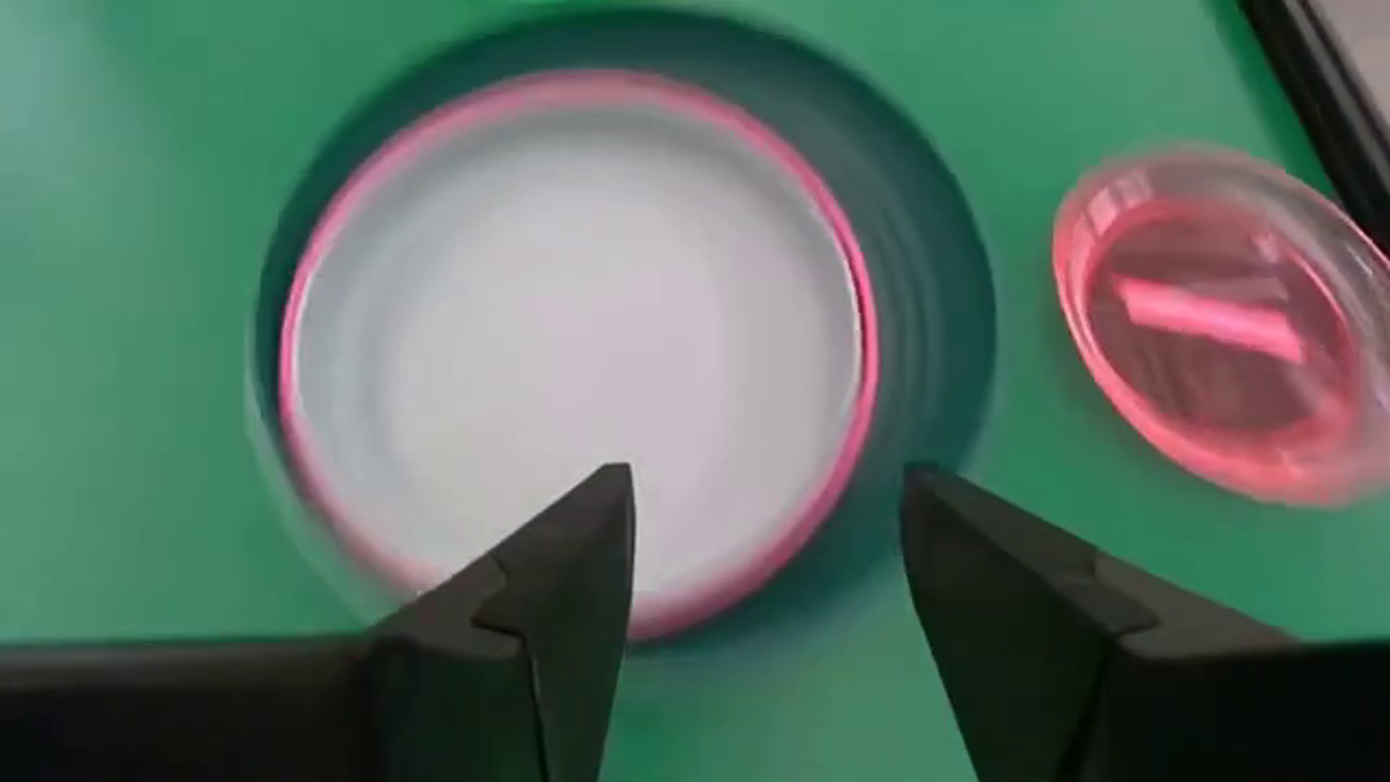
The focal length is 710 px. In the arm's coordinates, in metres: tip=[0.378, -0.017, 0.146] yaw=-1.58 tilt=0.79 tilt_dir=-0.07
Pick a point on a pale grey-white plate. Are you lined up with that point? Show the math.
Pale grey-white plate: pixel (578, 326)
Spot straight below the gripper: (708, 601)
Error right in the image: about -0.043 m
Error up in the image: about 0.090 m
Image right, in the arm's axes = (cos(yaw), sin(yaw)) = (cos(-1.58), sin(-1.58)) = (-0.009, -1.000)
Image up, in the arm's axes = (-sin(yaw), cos(yaw)) = (1.000, -0.009)
Move = error right * image right + error up * image up = -0.043 * (-0.009, -1.000) + 0.090 * (1.000, -0.009) = (0.090, 0.042) m
Target = tip + move = (0.378, -0.017) + (0.090, 0.042) = (0.468, 0.025) m
Distance to move = sqrt(0.090^2 + 0.042^2) = 0.099 m
Lined up (within 0.02 m)? 0.099 >= 0.02, so no
